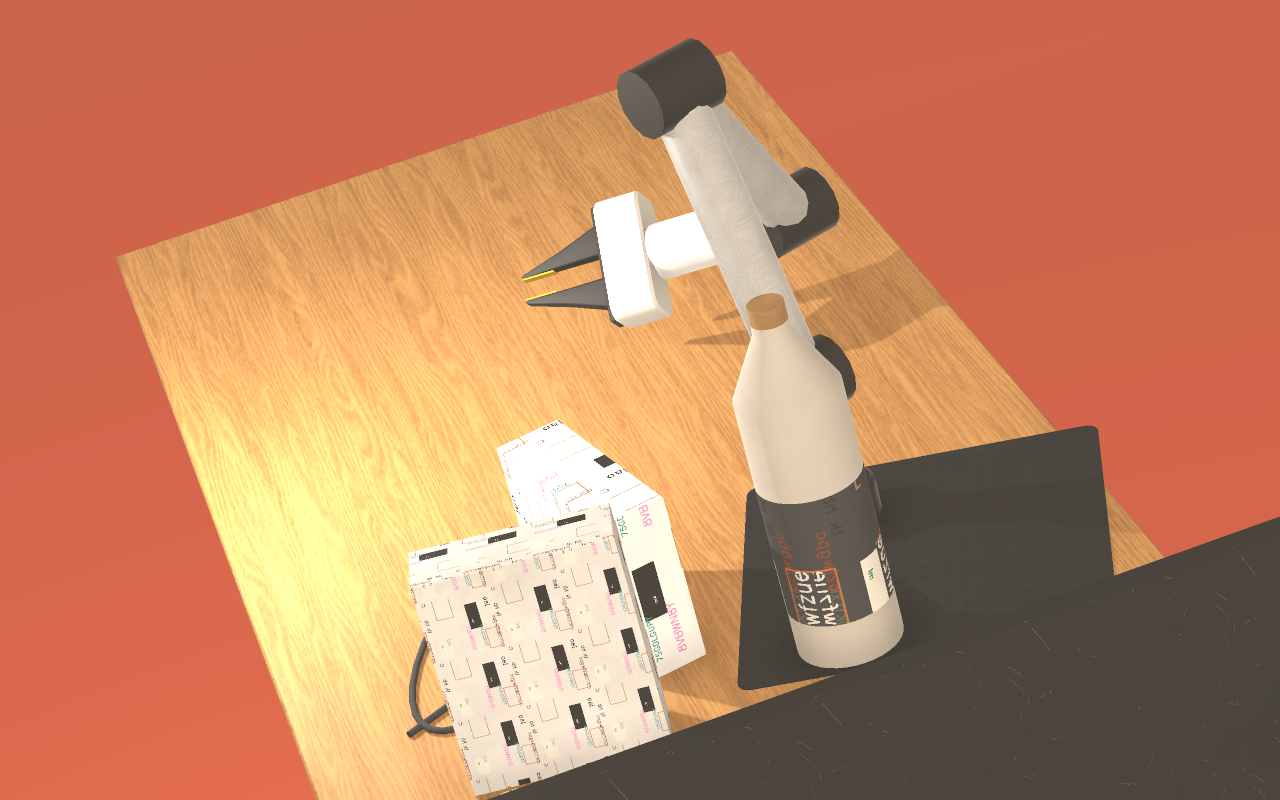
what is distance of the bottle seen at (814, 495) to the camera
Looks like 10.1 feet.

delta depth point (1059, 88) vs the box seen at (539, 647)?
9.5 feet behind.

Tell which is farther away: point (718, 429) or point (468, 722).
Point (718, 429) is further away.

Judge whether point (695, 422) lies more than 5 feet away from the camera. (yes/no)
Yes.

